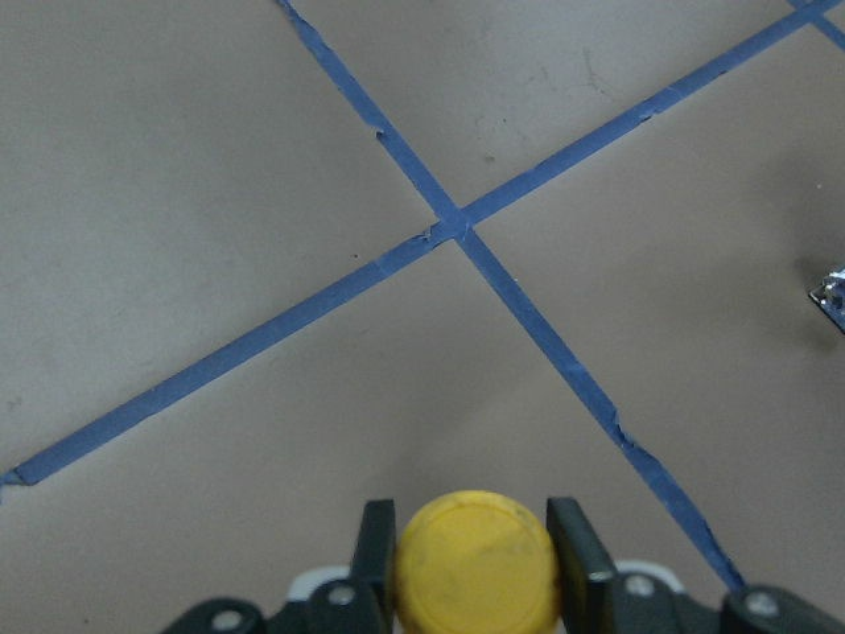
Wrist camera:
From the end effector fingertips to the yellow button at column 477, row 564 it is 2.6 centimeters.
